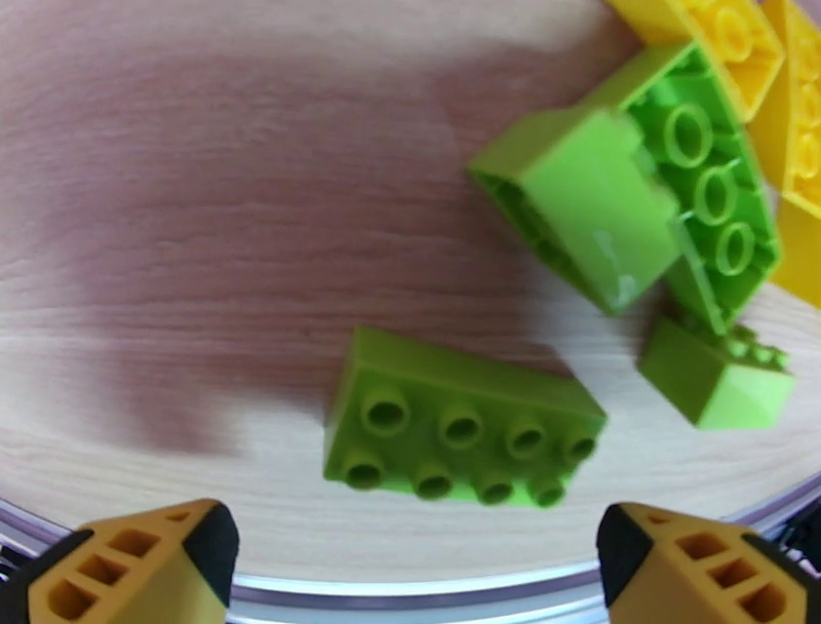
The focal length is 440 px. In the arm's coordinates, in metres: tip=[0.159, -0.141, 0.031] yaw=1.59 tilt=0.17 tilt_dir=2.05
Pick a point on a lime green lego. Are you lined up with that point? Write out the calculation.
Lime green lego: at (668, 89)
Going straight down, the gripper lands at: (406, 456)
Gap right in the image: about 0.054 m
Gap up in the image: about 0.099 m
Image right, in the arm's axes = (cos(yaw), sin(yaw)) = (cos(1.59), sin(1.59)) = (-0.019, 1.000)
Image up, in the arm's axes = (-sin(yaw), cos(yaw)) = (-1.000, -0.019)
Move = gap right * image right + gap up * image up = 0.054 * (-0.019, 1.000) + 0.099 * (-1.000, -0.019) = (-0.100, 0.052) m
Target = tip + move = (0.159, -0.141) + (-0.100, 0.052) = (0.059, -0.089) m
Length of the move = sqrt((-0.100)^2 + 0.052^2) = 0.113 m
Lined up (within 0.02 m)? 0.113 >= 0.02, so no
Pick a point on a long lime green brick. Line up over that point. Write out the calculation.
Long lime green brick: at (429, 421)
Going straight down, the gripper lands at: (406, 456)
Gap right in the image: about 0.002 m
Gap up in the image: about 0.027 m
Image right, in the arm's axes = (cos(yaw), sin(yaw)) = (cos(1.59), sin(1.59)) = (-0.019, 1.000)
Image up, in the arm's axes = (-sin(yaw), cos(yaw)) = (-1.000, -0.019)
Move = gap right * image right + gap up * image up = 0.002 * (-0.019, 1.000) + 0.027 * (-1.000, -0.019) = (-0.027, 0.001) m
Target = tip + move = (0.159, -0.141) + (-0.027, 0.001) = (0.132, -0.140) m
Length of the move = sqrt((-0.027)^2 + 0.001^2) = 0.027 m
Lined up already (within 0.02 m)? 0.027 >= 0.02, so no
